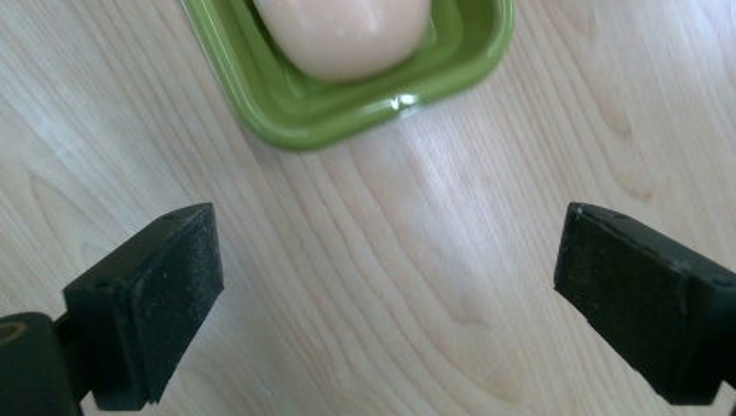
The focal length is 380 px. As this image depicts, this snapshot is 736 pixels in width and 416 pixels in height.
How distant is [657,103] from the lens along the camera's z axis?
6.44 inches

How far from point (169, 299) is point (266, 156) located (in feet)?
0.289

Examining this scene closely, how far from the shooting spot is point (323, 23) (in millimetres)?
109

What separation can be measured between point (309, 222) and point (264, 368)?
72mm

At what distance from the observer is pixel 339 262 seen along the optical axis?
0.164 meters

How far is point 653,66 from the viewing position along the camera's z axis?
0.525ft

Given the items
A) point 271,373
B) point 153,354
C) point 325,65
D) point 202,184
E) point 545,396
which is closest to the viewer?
point 153,354

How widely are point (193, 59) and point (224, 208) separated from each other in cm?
5.8

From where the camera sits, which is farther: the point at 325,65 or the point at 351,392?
the point at 351,392

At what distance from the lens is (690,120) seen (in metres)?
0.167

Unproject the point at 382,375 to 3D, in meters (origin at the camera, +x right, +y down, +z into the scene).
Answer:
(0.007, 0.080, 0.179)

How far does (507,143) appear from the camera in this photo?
6.33 inches

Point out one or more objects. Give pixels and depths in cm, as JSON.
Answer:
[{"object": "green square soap dish", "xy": [346, 96], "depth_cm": 12.1}, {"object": "pale peach oval soap", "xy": [342, 30], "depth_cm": 11.0}]

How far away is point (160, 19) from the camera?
5.34 inches

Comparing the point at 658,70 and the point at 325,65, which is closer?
the point at 325,65

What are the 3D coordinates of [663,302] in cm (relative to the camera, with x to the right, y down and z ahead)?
(5.2, 1.7, 6.5)

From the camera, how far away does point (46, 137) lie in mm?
139

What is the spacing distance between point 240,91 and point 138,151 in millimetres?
66
